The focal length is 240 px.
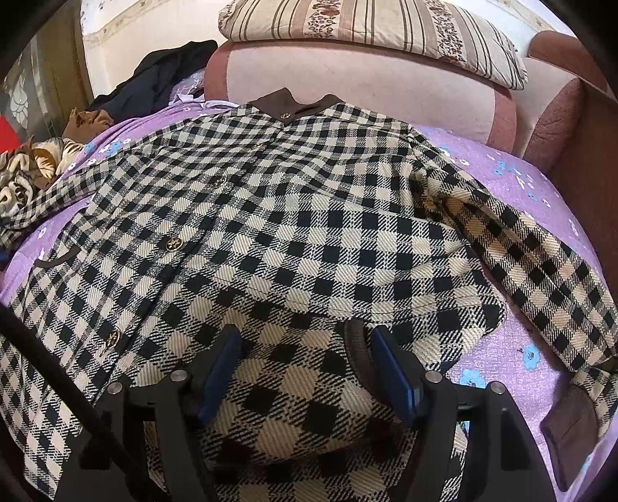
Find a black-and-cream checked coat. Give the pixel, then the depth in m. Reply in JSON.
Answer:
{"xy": [293, 216], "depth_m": 0.182}

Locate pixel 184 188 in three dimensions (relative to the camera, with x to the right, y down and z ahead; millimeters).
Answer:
(-122, -76, 210)

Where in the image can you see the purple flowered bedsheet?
(513, 347)

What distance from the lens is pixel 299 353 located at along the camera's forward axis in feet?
0.366

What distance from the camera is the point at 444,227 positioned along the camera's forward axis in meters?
0.161

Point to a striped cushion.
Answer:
[370,27]

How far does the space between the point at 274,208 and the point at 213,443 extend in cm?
16.9

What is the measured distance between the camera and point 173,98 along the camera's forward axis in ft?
1.501

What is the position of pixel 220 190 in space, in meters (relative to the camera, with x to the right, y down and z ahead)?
(-0.079, -0.067, 0.205)

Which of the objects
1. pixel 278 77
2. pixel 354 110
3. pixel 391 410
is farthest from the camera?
pixel 278 77

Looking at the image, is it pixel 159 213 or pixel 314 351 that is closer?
pixel 314 351

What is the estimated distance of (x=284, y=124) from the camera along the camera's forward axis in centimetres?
30.3

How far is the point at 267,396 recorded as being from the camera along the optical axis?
0.090 metres

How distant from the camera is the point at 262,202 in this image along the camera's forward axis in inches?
7.71

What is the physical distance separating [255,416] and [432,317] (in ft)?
0.321

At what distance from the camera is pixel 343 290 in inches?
5.64

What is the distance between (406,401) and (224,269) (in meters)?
0.133

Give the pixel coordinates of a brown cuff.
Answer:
[568,429]

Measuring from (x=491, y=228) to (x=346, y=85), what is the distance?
420 millimetres

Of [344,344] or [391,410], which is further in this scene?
[344,344]

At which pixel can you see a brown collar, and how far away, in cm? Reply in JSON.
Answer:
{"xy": [293, 105], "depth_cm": 34.0}

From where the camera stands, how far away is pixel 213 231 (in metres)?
0.176
